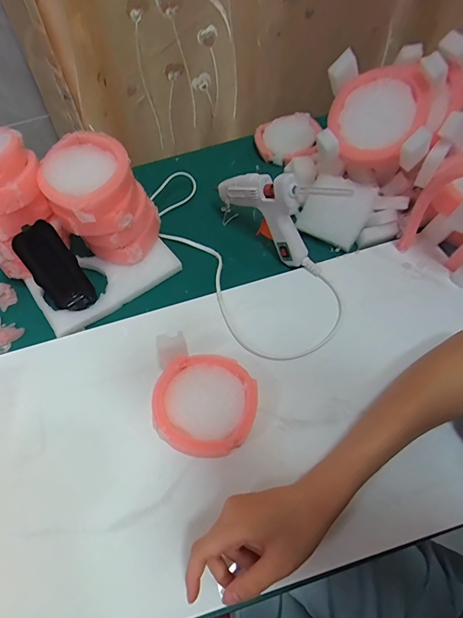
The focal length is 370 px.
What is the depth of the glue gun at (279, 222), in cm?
43.2
